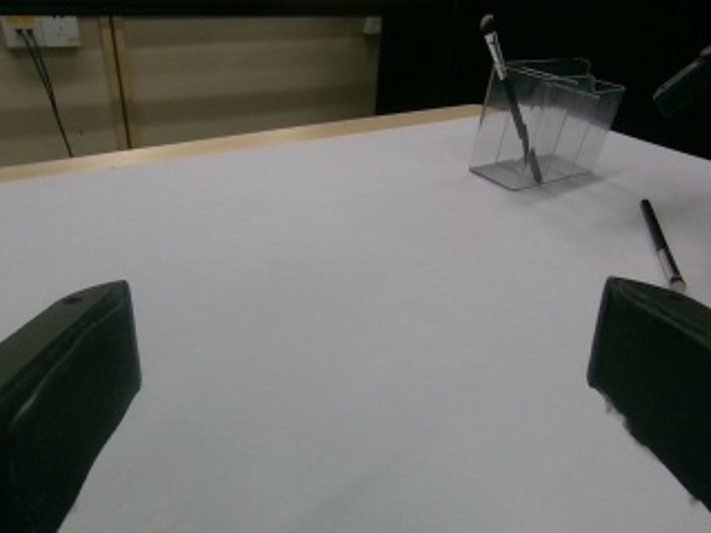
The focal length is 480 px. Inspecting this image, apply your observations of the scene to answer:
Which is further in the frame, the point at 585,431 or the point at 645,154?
the point at 645,154

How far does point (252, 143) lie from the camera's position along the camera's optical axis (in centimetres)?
55.0

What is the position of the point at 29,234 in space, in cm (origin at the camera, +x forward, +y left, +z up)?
(30.6, 21.9, 2.2)

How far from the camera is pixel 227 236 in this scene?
0.333m

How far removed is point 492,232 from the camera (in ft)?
1.251

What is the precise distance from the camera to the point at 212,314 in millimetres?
262

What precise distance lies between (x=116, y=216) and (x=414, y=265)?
0.712 ft

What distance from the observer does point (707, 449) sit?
2.94 inches

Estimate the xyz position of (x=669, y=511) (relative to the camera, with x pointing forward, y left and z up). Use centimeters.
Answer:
(19.7, -12.2, -9.6)

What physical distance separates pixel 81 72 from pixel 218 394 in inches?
53.74

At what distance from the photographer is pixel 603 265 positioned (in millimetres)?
358

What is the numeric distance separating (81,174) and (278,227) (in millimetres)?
187

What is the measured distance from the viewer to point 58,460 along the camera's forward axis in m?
0.061

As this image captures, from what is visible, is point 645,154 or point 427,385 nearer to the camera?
point 427,385

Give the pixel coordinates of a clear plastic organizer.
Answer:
(554, 127)

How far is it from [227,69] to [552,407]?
1.525 metres

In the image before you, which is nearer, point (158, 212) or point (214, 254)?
point (214, 254)

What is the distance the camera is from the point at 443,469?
0.652 ft
